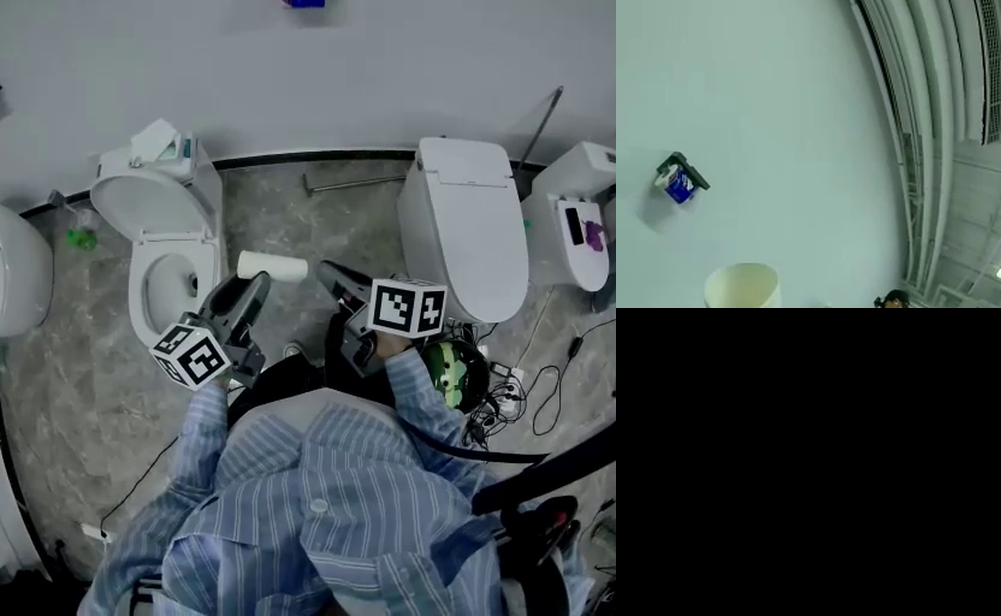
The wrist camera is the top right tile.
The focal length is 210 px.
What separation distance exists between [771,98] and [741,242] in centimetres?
70.4

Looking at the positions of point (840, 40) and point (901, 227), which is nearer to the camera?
point (840, 40)

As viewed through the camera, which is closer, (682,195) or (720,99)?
(682,195)

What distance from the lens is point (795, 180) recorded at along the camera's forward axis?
1.153 m

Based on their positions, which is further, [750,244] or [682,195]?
[750,244]

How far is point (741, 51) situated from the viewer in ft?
2.875

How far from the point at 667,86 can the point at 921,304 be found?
4813 mm

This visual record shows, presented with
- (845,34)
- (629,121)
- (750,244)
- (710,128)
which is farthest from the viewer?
(845,34)

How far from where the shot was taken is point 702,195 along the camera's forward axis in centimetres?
76.9

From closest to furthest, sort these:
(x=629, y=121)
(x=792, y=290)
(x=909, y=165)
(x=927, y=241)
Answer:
1. (x=629, y=121)
2. (x=792, y=290)
3. (x=909, y=165)
4. (x=927, y=241)

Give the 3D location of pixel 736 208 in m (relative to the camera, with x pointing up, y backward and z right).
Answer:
(-0.239, -0.890, -0.318)

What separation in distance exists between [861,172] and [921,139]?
2.176ft

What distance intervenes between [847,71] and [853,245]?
4.400 ft

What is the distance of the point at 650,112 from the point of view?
2.029 ft

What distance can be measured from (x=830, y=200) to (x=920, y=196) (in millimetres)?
1307

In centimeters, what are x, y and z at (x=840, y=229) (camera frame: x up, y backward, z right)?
(-55.0, -155.6, 25.4)

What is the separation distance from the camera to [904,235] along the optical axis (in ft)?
9.260

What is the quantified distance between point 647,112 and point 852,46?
1318mm

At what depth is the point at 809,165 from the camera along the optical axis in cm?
122.6

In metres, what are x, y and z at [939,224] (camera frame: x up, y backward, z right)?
(-0.670, -2.216, 1.475)

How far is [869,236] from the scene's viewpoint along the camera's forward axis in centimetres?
196.3

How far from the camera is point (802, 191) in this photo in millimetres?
1203

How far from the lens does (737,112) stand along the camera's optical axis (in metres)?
0.875
